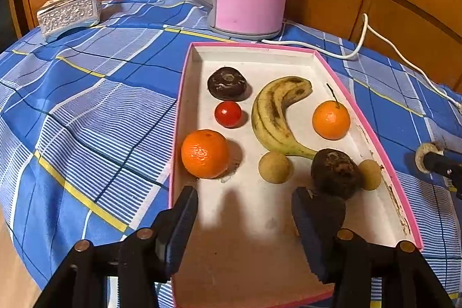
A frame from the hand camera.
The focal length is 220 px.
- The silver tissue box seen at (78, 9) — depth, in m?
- 0.352 m
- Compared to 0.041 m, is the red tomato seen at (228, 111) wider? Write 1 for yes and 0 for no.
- 0
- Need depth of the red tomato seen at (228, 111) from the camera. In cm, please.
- 20.4 cm
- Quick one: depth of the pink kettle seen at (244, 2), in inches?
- 12.3 in
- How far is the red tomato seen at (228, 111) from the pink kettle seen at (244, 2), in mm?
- 218 mm
